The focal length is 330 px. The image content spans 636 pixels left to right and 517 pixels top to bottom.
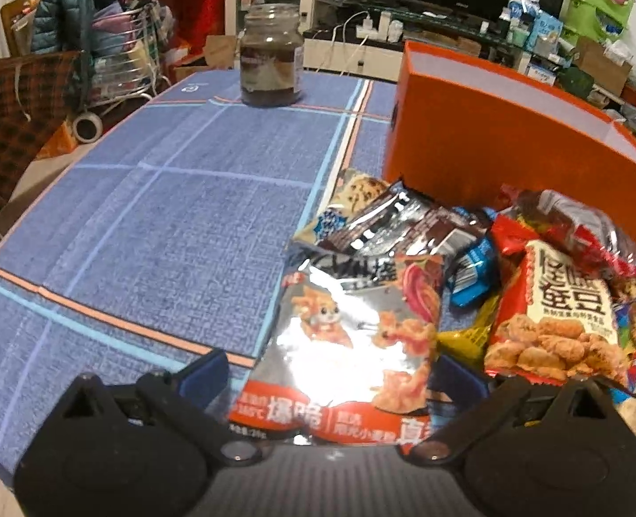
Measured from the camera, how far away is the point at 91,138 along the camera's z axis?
112.2 centimetres

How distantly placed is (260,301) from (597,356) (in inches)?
6.90

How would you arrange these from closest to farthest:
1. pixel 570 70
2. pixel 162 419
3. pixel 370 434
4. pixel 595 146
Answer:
pixel 162 419
pixel 370 434
pixel 595 146
pixel 570 70

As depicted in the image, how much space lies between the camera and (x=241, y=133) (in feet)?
1.069

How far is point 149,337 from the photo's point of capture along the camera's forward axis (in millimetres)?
167

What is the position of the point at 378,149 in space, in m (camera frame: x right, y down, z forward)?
(0.059, -0.108, 0.313)

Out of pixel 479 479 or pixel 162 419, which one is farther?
pixel 162 419

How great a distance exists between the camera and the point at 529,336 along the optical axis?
0.350ft

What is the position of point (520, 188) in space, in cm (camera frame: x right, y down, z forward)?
(15.2, -5.5, 21.3)

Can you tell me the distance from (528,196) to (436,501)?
8.23 inches

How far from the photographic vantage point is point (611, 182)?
0.586 ft

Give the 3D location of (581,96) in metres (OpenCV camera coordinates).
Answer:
(1.177, -0.765, 1.007)

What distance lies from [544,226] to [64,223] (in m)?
0.362

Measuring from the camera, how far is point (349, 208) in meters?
0.214

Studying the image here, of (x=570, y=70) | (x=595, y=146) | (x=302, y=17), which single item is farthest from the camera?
(x=302, y=17)

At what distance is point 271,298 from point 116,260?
11.9 centimetres

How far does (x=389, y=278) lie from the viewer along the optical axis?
135mm

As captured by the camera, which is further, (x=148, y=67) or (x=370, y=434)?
(x=148, y=67)

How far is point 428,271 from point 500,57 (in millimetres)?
1645

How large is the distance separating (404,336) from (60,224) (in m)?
0.291

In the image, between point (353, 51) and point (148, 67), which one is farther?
point (353, 51)

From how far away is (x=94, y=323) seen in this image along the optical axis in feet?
0.554

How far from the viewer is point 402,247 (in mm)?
179
